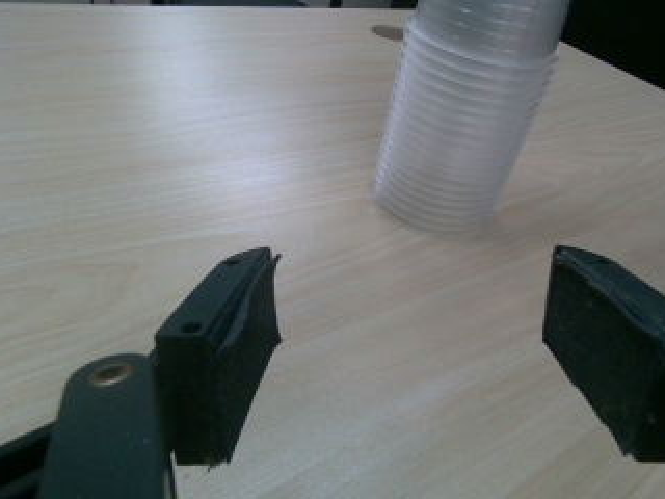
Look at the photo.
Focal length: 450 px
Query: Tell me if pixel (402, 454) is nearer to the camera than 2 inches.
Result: no
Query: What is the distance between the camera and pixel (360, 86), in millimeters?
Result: Roughly 365 millimeters from the viewpoint.
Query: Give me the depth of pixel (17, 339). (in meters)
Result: It's about 0.163 meters away.
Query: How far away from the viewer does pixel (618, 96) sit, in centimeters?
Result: 43.6 centimeters.
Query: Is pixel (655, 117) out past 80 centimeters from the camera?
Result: no
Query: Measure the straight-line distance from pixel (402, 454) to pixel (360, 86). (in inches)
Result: Straight line: 11.7 inches.
